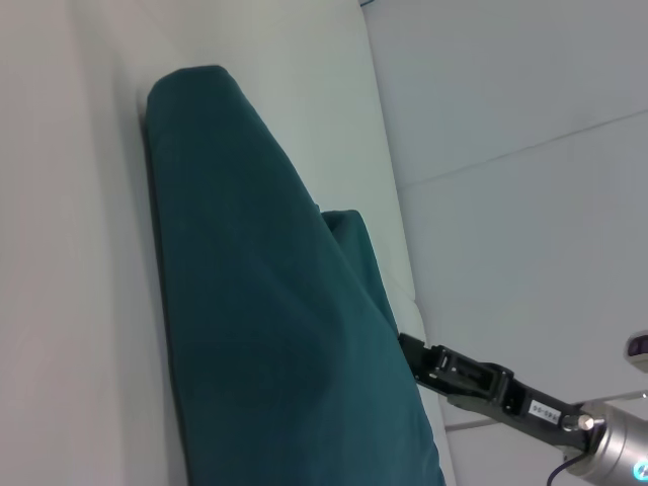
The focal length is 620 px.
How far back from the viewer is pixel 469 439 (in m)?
0.806

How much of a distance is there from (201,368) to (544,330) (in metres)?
0.634

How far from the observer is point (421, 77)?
40.33 inches

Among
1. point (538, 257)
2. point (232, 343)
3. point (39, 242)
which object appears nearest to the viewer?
point (39, 242)

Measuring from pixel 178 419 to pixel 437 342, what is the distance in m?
0.633

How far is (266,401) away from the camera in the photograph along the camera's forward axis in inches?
10.91

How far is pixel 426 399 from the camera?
77.0 cm

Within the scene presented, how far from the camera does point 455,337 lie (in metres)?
0.860

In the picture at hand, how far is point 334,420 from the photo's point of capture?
0.916ft

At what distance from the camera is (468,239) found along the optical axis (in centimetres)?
89.8

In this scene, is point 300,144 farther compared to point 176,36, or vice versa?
point 300,144

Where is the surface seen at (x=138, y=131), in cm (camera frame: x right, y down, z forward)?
(-9.1, -5.9, 31.6)

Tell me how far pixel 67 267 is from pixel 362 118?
67.8 cm

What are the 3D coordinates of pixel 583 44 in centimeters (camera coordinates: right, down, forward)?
(38.9, -29.7, 91.0)

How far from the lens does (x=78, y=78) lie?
0.282m

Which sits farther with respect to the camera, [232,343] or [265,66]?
[265,66]

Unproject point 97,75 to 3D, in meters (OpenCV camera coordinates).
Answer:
(-0.104, -0.082, 0.297)

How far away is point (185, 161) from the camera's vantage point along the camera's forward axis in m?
0.298

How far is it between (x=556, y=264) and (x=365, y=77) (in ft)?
1.335

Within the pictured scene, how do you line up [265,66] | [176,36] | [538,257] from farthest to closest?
[538,257]
[265,66]
[176,36]

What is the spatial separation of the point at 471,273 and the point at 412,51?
41.2 centimetres

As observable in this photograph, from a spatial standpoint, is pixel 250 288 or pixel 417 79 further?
pixel 417 79

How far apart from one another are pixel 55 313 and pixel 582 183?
0.777 meters
